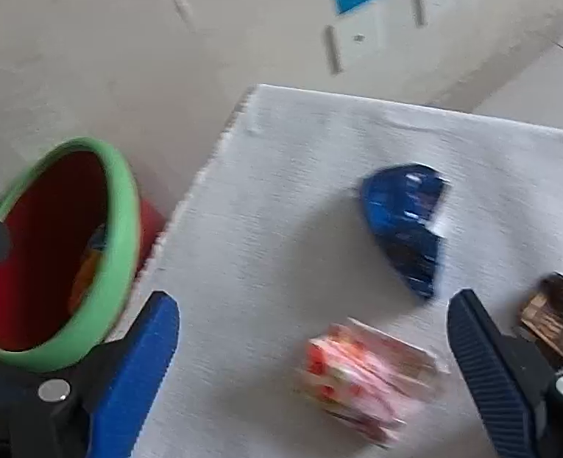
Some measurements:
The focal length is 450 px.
For pixel (489,268) versus pixel (184,306), the deeper object is pixel (184,306).
As the crow flies, pixel (366,356) to pixel (184,306) is 15.5 cm.
Taking depth into account, pixel (428,182) and pixel (29,150) are 44.2 cm apart.
Pixel (428,182) sits 32.7 cm from the camera.
The estimated distance from pixel (23,107) to pixel (489,268) is 48.8 cm.
